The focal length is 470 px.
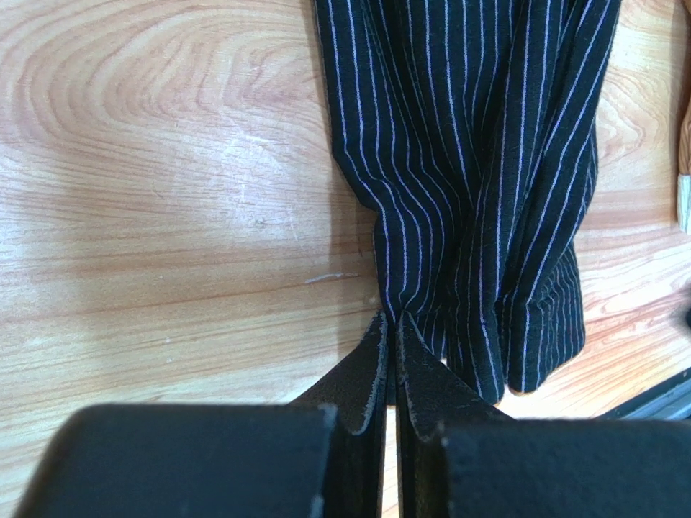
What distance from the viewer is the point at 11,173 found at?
0.11 meters

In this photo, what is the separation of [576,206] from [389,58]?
0.240ft

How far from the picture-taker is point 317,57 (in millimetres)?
132

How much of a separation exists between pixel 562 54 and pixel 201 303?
126mm

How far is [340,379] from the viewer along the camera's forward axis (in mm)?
92

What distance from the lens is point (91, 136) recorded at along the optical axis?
112 millimetres

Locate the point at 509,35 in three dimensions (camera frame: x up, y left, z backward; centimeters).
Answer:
(6.5, -4.8, -13.2)

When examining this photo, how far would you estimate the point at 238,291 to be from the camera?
13.8 centimetres

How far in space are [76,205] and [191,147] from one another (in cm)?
2.9

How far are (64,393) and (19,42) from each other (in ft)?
0.27

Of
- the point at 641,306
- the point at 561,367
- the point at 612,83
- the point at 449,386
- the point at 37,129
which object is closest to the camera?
the point at 449,386

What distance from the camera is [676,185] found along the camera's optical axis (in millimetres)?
248

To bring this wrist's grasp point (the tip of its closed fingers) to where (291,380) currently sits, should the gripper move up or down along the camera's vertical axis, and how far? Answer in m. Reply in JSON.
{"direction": "down", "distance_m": 0.019}

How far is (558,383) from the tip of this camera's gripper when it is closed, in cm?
14.1

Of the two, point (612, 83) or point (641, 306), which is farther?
point (641, 306)

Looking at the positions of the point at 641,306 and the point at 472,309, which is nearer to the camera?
the point at 472,309

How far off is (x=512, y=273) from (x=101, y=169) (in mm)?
114

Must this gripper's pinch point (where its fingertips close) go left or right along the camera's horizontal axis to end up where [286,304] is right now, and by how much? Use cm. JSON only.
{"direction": "left", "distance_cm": 3.3}

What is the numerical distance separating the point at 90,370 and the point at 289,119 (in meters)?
0.08

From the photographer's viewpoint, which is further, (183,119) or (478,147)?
(478,147)

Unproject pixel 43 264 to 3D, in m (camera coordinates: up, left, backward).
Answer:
(-0.001, 0.069, -0.114)

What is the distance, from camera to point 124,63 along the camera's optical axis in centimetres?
11.2

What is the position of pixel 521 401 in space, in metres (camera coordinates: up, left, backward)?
(-0.072, -0.088, -0.225)

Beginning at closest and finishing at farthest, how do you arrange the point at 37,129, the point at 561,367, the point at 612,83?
the point at 37,129 < the point at 612,83 < the point at 561,367

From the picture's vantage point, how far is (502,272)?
132 mm

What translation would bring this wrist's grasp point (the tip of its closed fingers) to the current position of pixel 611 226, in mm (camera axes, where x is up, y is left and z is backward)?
(37, -120, -76)

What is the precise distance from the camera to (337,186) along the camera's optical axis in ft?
0.48
